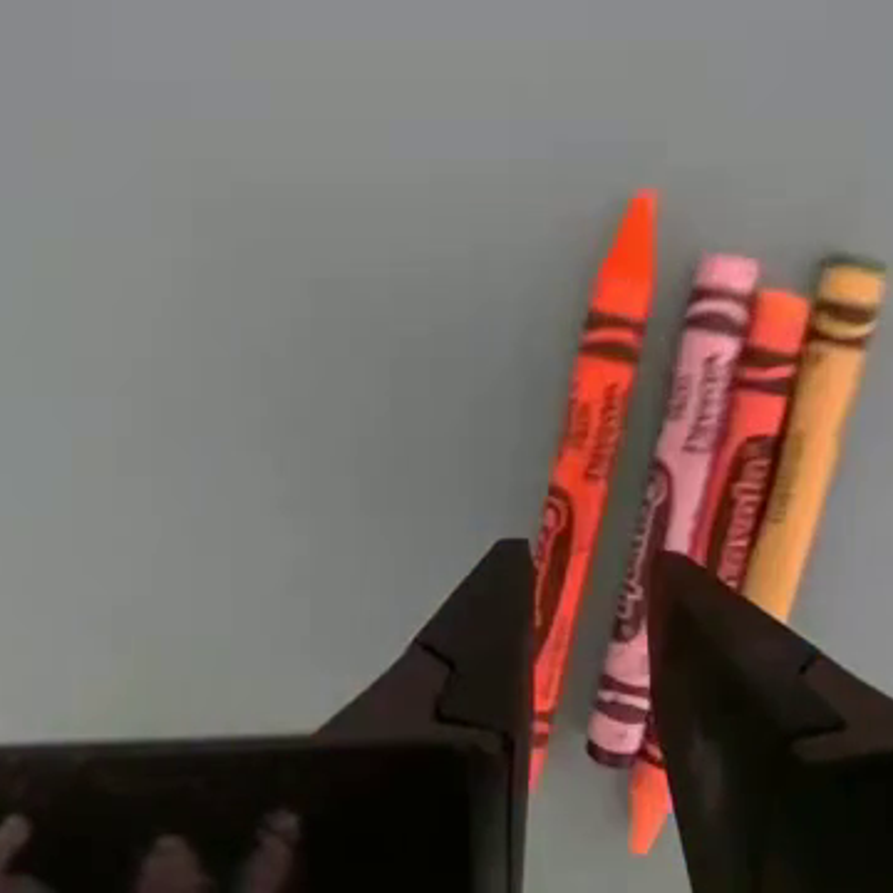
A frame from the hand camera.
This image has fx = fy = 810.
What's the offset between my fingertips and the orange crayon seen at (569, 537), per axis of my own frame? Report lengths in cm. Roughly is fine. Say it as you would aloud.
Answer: left: zero centimetres, then up: zero centimetres, then forward: one centimetre
